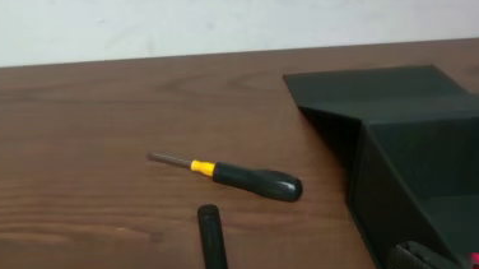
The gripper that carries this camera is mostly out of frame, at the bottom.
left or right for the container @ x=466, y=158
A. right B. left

A.

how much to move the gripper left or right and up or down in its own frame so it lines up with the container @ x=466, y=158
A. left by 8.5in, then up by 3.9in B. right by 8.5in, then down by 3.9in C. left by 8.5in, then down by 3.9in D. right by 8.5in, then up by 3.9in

B.

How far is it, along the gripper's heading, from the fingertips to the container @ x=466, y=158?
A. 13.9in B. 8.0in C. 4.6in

B.

